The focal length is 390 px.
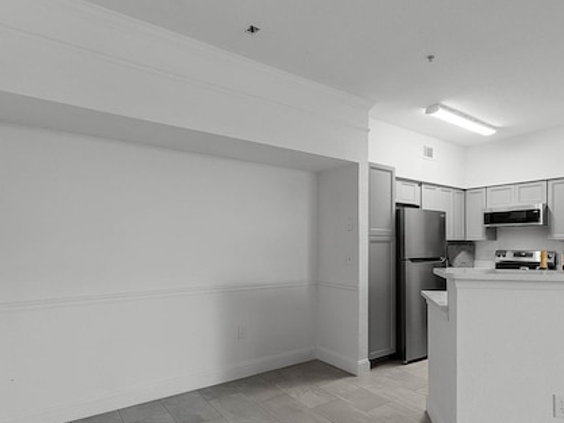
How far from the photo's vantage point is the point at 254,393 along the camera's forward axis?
331cm

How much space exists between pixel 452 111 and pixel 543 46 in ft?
4.48

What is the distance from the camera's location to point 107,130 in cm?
304

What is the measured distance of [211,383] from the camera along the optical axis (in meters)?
3.54

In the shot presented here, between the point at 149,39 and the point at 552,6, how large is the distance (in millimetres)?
2657

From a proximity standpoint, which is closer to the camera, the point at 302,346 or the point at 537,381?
the point at 537,381

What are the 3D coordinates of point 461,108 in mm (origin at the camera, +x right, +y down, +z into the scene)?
(2013, -1133, 4213)

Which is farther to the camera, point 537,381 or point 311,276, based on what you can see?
point 311,276

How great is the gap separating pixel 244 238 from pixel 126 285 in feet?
3.74

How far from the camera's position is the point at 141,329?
10.8 feet

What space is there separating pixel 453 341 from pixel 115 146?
9.48 ft

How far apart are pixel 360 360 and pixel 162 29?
130 inches

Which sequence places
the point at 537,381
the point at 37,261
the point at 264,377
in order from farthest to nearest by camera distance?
the point at 264,377
the point at 37,261
the point at 537,381

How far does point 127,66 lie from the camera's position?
280 centimetres

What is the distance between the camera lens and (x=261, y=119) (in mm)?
3335

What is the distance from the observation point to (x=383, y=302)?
4.15 meters

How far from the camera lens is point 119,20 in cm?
277

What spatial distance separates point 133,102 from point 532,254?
4818 millimetres

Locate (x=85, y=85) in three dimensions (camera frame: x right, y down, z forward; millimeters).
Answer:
(-1214, -777, 2646)

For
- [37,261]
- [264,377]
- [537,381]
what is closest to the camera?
[537,381]

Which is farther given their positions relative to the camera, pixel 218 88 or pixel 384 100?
pixel 384 100

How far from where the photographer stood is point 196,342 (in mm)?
3529

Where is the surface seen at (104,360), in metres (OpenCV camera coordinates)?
(-1.38, 1.18, 3.11)
